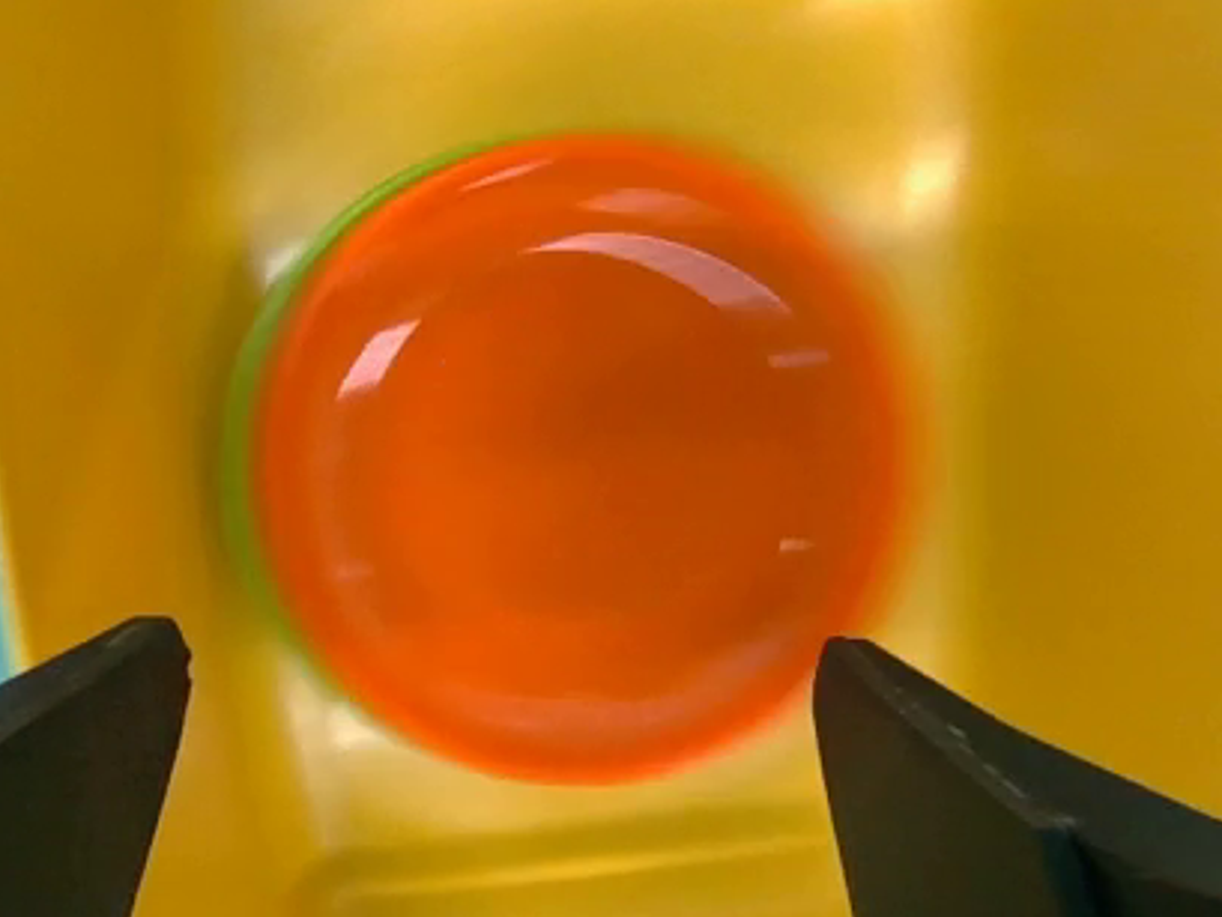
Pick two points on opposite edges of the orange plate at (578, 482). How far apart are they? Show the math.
True size ≈ 15.3 cm
Edge pixels: (342, 685), (804, 222)
Size in the image = √((804 − 342)² + (685 − 222)²) = 654 px
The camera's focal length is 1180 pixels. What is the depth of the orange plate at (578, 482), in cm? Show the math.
Depth = focal length × true size ÷ size in the image = 1180 × 15.3 ÷ 654 = 27.6 cm
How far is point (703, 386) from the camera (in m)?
0.272
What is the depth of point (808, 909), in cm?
32.6
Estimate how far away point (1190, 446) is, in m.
0.219
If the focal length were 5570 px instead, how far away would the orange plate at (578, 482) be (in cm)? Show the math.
Depth = focal length × true size ÷ size in the image = 5570 × 15.3 ÷ 654 = 130.3 cm
